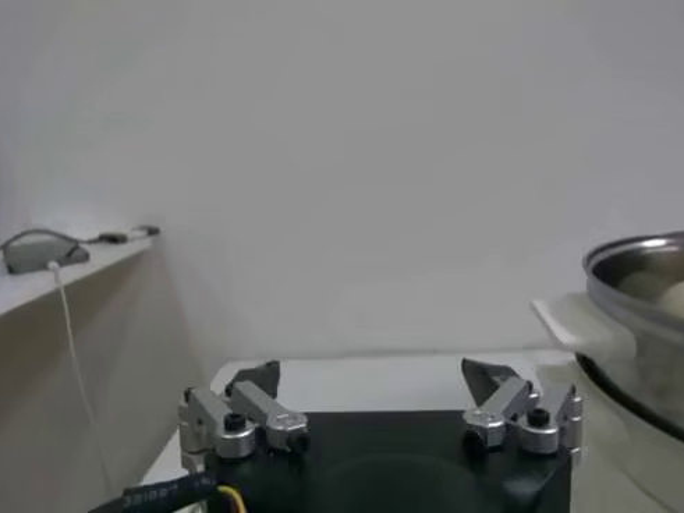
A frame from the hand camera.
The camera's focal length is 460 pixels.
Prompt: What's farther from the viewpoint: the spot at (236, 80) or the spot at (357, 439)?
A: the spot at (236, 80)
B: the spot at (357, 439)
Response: A

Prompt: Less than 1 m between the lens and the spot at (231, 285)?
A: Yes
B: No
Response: A

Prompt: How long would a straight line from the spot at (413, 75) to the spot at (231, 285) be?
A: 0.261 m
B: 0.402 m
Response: B

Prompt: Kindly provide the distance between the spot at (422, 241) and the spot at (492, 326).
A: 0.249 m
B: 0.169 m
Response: B

